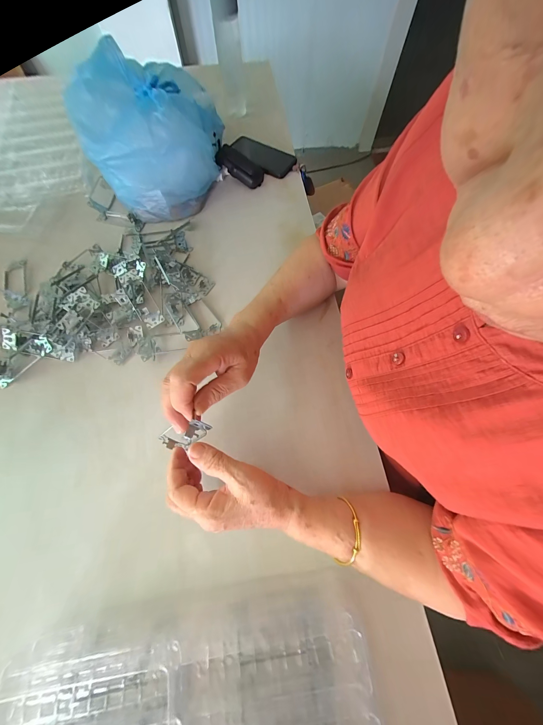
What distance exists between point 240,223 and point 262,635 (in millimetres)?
641

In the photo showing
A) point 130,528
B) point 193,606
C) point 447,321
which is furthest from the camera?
point 130,528

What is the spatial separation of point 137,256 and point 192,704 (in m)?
0.575

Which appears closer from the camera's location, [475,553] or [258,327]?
[475,553]

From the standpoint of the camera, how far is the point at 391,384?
0.241 m

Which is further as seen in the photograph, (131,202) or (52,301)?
(131,202)

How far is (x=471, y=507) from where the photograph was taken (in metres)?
0.194

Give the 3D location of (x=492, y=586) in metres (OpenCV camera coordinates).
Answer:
(0.180, 0.182, 0.202)

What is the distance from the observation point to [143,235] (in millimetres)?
512

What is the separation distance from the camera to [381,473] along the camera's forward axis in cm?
34.7

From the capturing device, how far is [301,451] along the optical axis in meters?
0.373

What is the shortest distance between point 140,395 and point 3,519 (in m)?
0.246

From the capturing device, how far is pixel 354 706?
8.73 inches

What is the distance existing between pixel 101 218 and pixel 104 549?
23.48 inches

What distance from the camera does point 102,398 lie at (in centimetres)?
38.9

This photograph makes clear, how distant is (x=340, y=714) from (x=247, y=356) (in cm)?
34.0

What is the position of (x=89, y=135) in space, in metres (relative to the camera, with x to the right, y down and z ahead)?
(-0.320, -0.399, 0.437)

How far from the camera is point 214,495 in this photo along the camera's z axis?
257mm

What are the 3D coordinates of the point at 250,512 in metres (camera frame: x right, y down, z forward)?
(-0.021, 0.150, 0.248)

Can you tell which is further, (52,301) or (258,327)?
(52,301)

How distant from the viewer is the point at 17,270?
46.6 cm

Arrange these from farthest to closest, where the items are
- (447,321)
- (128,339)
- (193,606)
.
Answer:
1. (128,339)
2. (193,606)
3. (447,321)

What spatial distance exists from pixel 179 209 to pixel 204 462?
1.644ft
